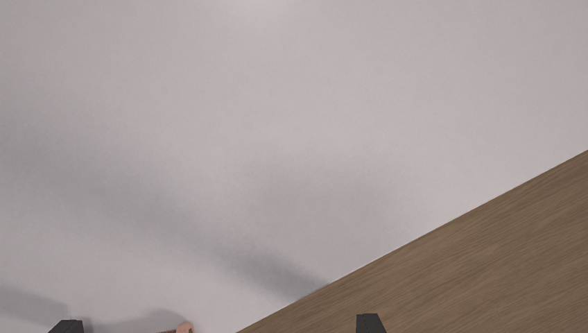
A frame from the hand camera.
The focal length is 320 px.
Which way is the spot at (182, 310) from the fingertips, left or right, and how far? I need it in inches. Tell me briefly.
Just about 0.6 inches left.

In the hand cam, gripper up or down to aim squarely at the spot at (496, 195)? Tell me briefly.
Head up to aim at the spot at (496, 195).

In image terms, is the spot at (496, 195) left of the end effector? (yes/no)
No

Should the hand be moved left or right to match up with the spot at (254, 303)? Tell me briefly.
Right, I think.

Approach-axis distance from fingertips to the spot at (254, 303), please. I need it in inches. Tell me briefly.
Close to 0.2 inches.

